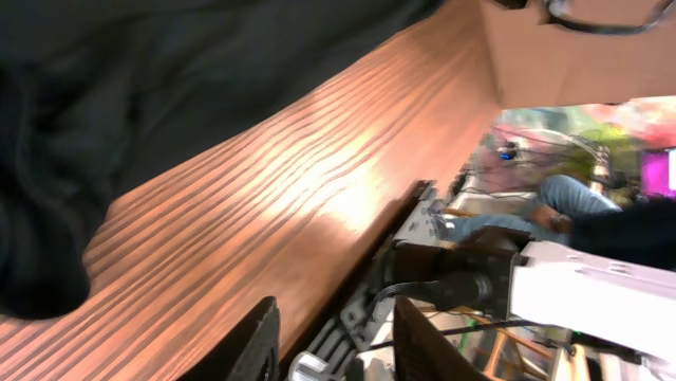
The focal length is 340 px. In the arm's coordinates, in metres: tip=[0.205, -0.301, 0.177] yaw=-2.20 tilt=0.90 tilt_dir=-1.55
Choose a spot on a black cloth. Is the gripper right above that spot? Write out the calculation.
Black cloth: pixel (126, 86)
Going straight down, the gripper lands at: (136, 245)
Error right in the picture ≈ -0.009 m
Error up in the picture ≈ 0.108 m
Picture right, in the arm's axes = (cos(yaw), sin(yaw)) = (cos(-2.20), sin(-2.20)) = (-0.589, -0.808)
Picture up, in the arm's axes = (-sin(yaw), cos(yaw)) = (0.808, -0.589)
Move = error right × picture right + error up × picture up = -0.009 × (-0.589, -0.808) + 0.108 × (0.808, -0.589) = (0.093, -0.056) m
Target = tip + move = (0.205, -0.301) + (0.093, -0.056) = (0.298, -0.357) m
Distance to move = √(0.093² + (-0.056)²) = 0.109 m
Lined up (within 0.02 m)? 0.109 ≥ 0.02, so no
